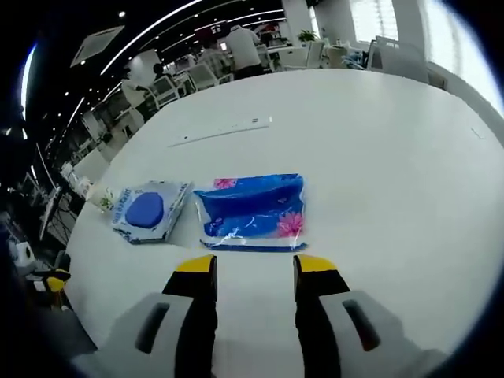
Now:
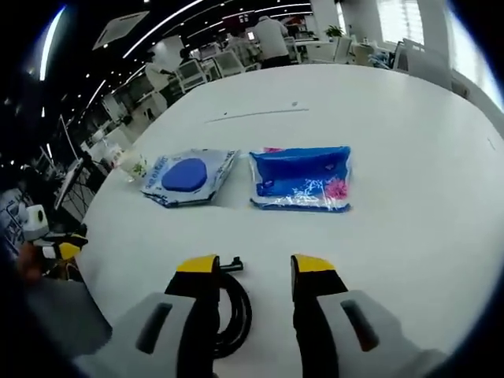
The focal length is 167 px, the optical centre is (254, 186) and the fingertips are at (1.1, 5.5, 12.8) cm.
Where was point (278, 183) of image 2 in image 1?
[228, 220]
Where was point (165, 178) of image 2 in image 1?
[129, 212]
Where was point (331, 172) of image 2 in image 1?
[285, 205]
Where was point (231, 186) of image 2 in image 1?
[184, 223]
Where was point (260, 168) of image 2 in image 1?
[207, 206]
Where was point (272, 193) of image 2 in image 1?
[221, 232]
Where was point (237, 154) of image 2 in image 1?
[189, 188]
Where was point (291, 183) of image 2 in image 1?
[242, 220]
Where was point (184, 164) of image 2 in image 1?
[143, 199]
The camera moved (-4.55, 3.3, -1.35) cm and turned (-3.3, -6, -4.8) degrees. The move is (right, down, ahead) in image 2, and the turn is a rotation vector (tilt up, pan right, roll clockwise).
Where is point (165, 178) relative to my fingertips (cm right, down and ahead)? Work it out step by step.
In image 1: (129, 212)
Lens distortion: too large to triangulate
Depth by eye ≈ 30.1 cm
Right of the camera ≈ -17.8 cm
Down from the camera ≈ -1.6 cm
From the fingertips = (right, down, depth) − fingertips = (-17.8, -1.6, 30.1) − (1.1, 5.5, 12.8) = (-18.9, -7.1, 17.3) cm
Between the fingers? no
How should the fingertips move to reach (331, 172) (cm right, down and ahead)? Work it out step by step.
In image 1: (285, 205)
Lens distortion: too large to triangulate
Depth by eye ≈ 19.8 cm
Right of the camera ≈ 9.9 cm
Down from the camera ≈ -1.8 cm
From the fingertips = (right, down, depth) − fingertips = (9.9, -1.8, 19.8) − (1.1, 5.5, 12.8) = (8.8, -7.3, 7.0) cm
Between the fingers? no
